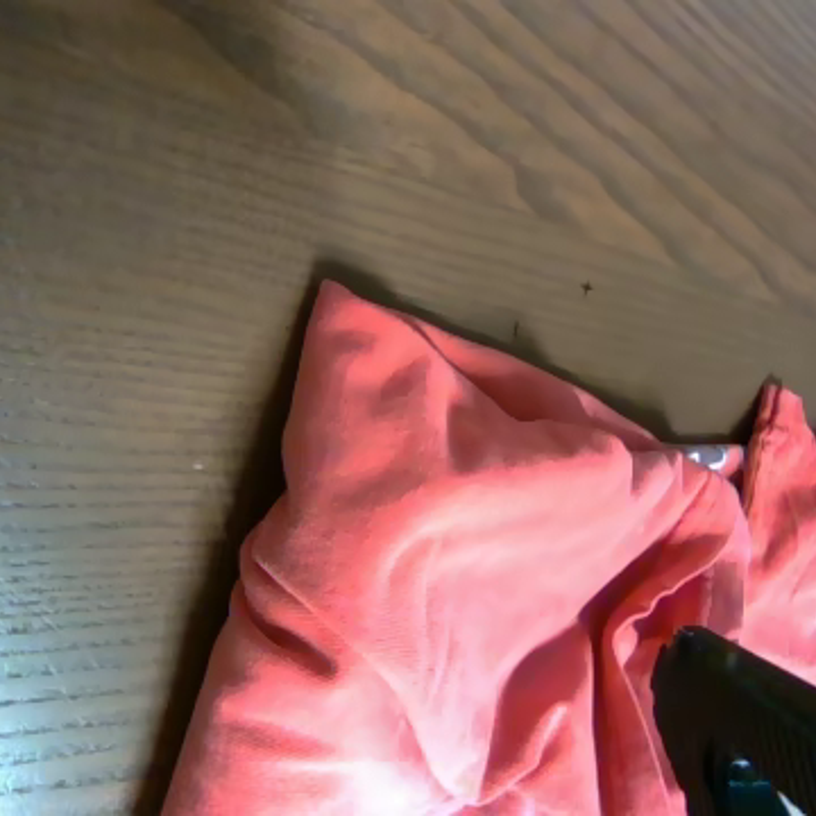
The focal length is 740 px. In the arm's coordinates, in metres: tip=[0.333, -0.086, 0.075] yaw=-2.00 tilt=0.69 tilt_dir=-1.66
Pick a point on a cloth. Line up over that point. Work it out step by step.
Cloth: at (495, 542)
Spot straight below the gripper: (75, 480)
Error right in the image ~ 0.102 m
Error up in the image ~ -0.028 m
Image right, in the arm's axes = (cos(yaw), sin(yaw)) = (cos(-2.00), sin(-2.00)) = (-0.416, -0.909)
Image up, in the arm's axes = (-sin(yaw), cos(yaw)) = (0.909, -0.416)
Move = error right * image right + error up * image up = 0.102 * (-0.416, -0.909) + (-0.028) * (0.909, -0.416) = (-0.068, -0.081) m
Goal = tip + move = (0.333, -0.086) + (-0.068, -0.081) = (0.265, -0.167) m
Length of the move = sqrt((-0.068)**2 + (-0.081)**2) = 0.106 m
Lined up to begin with (within 0.02 m)? 0.106 >= 0.02, so no
